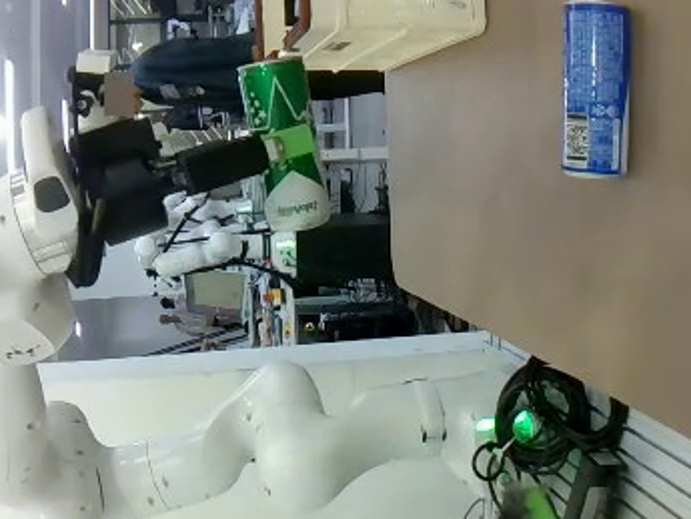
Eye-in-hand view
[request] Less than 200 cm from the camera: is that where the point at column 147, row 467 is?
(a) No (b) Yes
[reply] b
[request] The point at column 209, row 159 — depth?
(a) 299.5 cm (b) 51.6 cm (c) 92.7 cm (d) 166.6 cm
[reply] b
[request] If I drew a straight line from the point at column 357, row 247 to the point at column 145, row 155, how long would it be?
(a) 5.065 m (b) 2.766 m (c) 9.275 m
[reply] b
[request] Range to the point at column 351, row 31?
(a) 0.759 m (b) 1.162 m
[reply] a
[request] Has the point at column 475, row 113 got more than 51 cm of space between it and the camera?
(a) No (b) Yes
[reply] b
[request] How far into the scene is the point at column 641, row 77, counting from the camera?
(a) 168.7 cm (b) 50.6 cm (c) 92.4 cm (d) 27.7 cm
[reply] b
